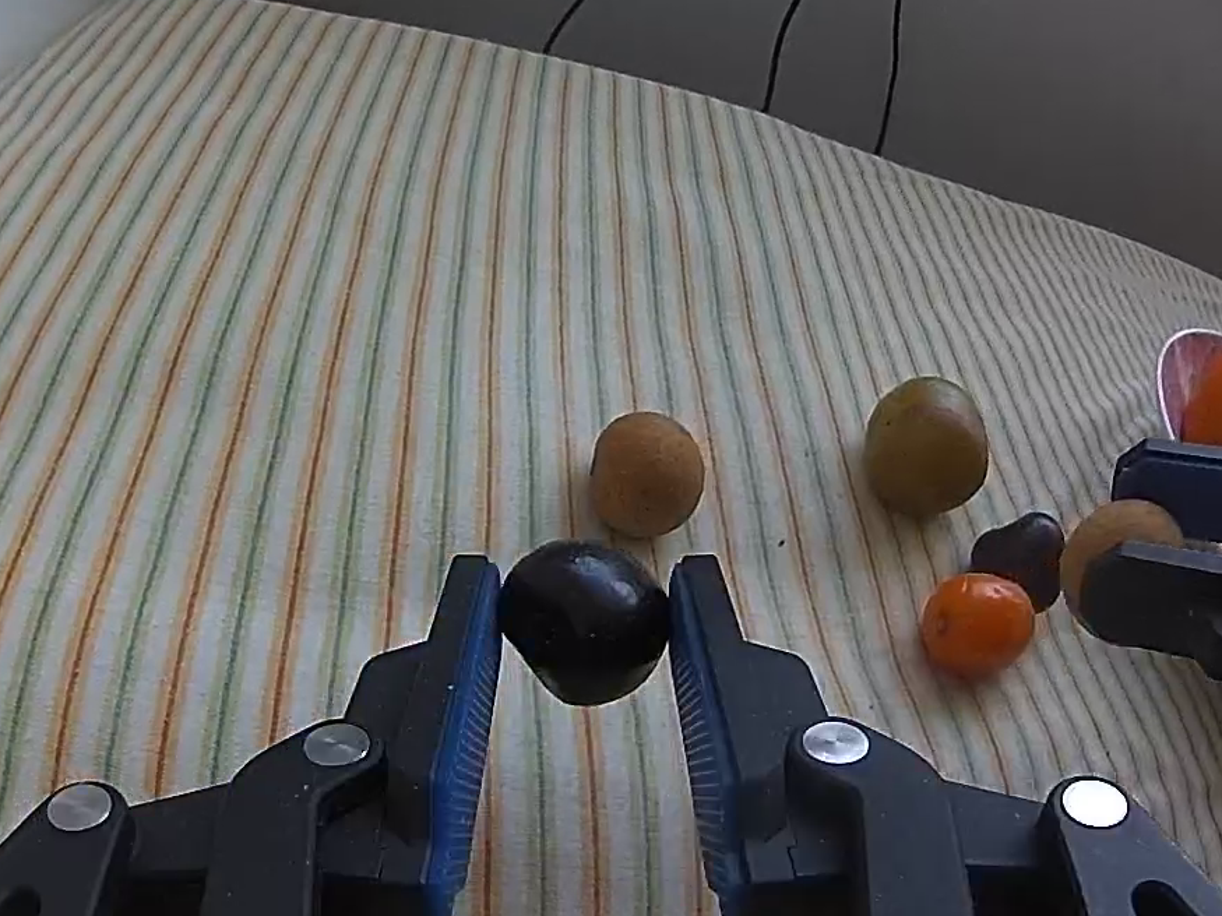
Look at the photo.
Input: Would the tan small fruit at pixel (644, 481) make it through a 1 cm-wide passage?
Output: No
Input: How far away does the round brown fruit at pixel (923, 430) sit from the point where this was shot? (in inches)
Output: 7.8 in
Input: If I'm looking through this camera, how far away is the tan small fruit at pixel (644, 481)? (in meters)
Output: 0.175 m
